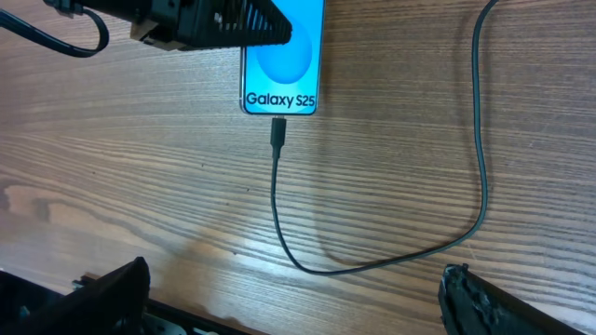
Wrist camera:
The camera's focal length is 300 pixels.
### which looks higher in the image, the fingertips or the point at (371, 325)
The fingertips.

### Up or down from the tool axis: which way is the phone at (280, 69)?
Up.

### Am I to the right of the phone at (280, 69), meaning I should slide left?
Yes.

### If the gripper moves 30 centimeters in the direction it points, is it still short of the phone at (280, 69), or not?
No.

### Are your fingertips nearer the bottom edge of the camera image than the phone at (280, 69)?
Yes.

